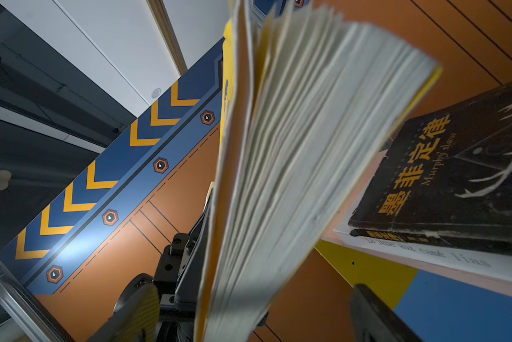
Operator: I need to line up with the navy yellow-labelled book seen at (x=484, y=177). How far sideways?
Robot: 15.1 centimeters to the right
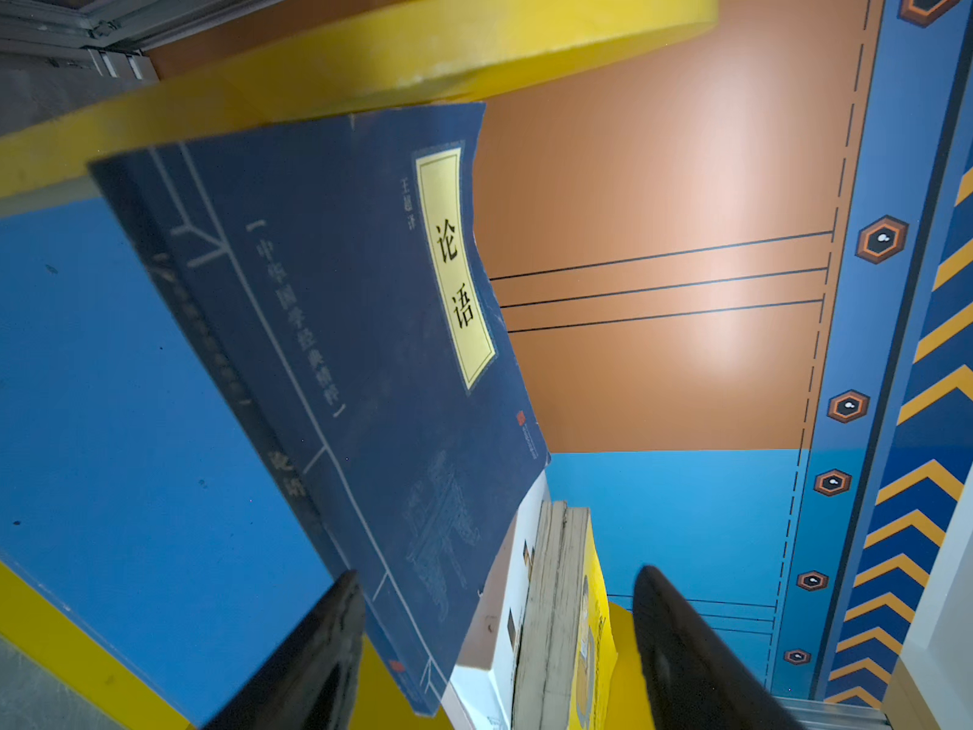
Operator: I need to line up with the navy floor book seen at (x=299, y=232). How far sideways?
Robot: 4.7 centimeters to the left
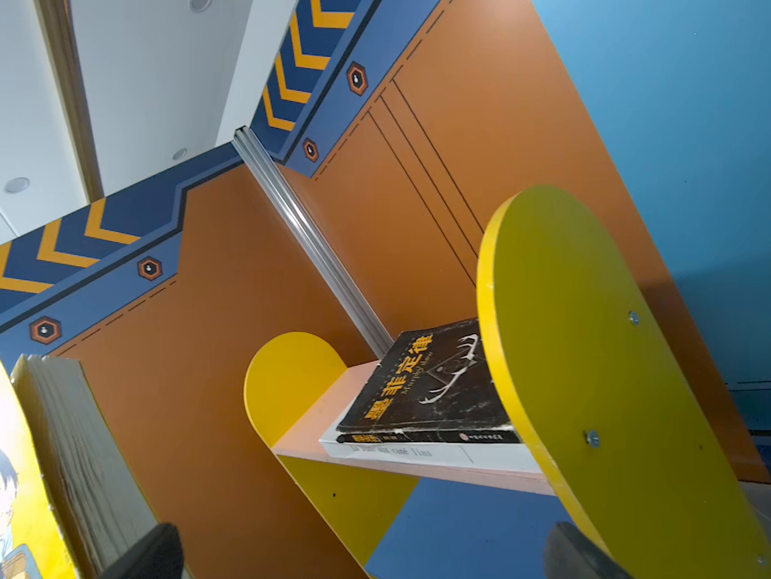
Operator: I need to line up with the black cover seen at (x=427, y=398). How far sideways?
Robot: 5.9 centimeters to the right
